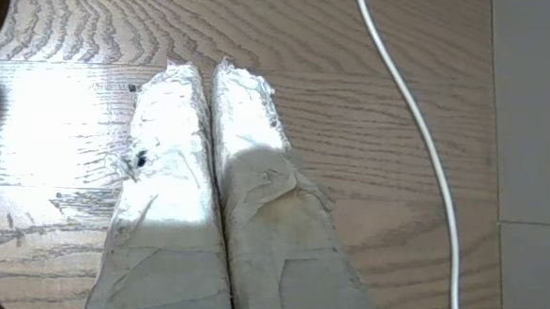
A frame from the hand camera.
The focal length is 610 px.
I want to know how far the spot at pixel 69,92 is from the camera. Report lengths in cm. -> 61.5 cm
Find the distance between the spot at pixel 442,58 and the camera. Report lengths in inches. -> 27.4 in
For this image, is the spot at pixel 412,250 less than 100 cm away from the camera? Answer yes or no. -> Yes
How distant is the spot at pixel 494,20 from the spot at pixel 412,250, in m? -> 0.265 m
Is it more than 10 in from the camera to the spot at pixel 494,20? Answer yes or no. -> Yes
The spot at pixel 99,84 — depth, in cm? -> 62.1 cm
